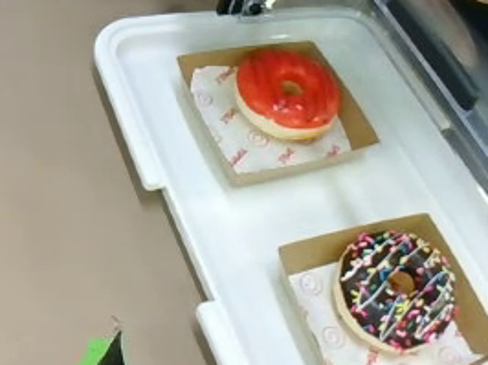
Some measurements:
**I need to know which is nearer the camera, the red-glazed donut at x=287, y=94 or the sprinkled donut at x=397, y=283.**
The sprinkled donut, it seems.

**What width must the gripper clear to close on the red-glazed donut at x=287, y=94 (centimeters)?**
Probably around 8.9 cm.

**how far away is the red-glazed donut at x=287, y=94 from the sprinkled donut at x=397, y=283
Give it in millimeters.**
193 mm or so.

